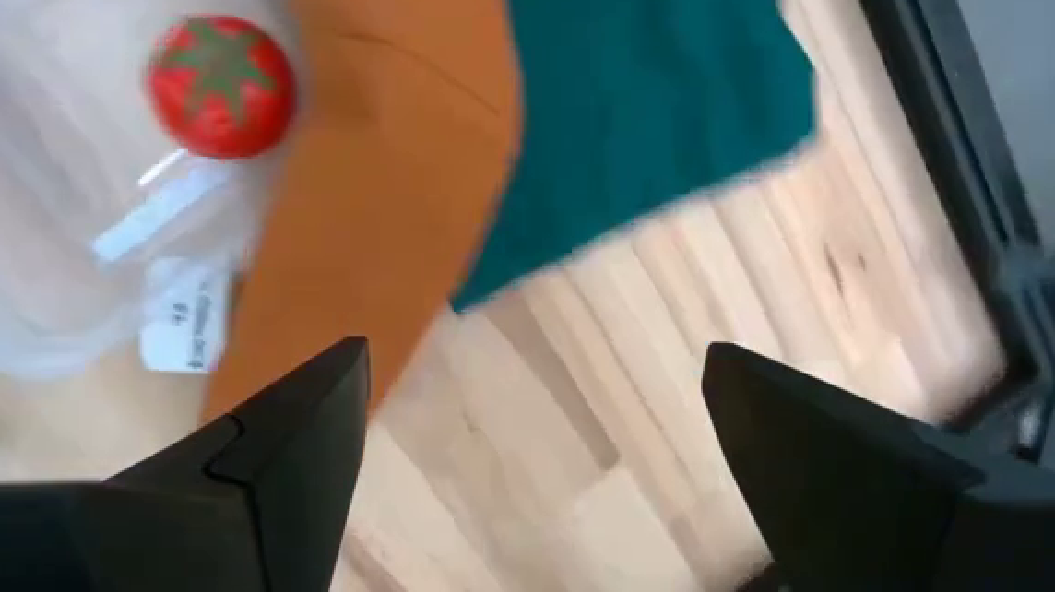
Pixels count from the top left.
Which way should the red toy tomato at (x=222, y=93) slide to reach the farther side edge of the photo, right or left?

right

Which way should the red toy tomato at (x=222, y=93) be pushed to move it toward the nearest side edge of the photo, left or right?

left

